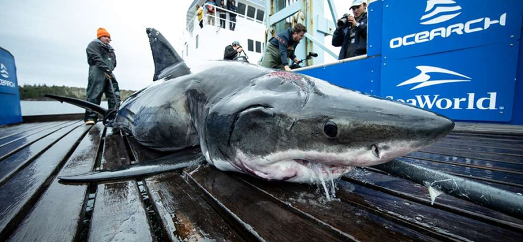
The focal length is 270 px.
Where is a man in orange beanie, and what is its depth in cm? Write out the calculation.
Location: (101, 74)
Edges: (93, 123), (102, 28)
Size in the image = √((102 - 93)² + (123 - 28)²) = 95 px
Actual size ≈ 147.5 cm
Distance from the camera = focal length × actual size / size in the image = 270 × 147.5 / 95 = 419.2 cm
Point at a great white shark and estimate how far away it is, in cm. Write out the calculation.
Location: (268, 120)
Edges: (52, 97), (448, 133)
Size in the image = √((448 - 52)² + (133 - 97)²) = 398 px
Actual size ≈ 188.4 cm
Distance from the camera = focal length × actual size / size in the image = 270 × 188.4 / 398 = 127.8 cm
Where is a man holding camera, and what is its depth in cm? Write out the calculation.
Location: (283, 48)
Edges: (268, 67), (302, 24)
Size in the image = √((302 - 268)² + (67 - 24)²) = 55 px
Actual size ≈ 87.2 cm
Distance from the camera = focal length × actual size / size in the image = 270 × 87.2 / 55 = 428.1 cm
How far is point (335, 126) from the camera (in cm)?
112.3
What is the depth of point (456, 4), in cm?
268.2
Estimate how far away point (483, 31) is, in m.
2.567
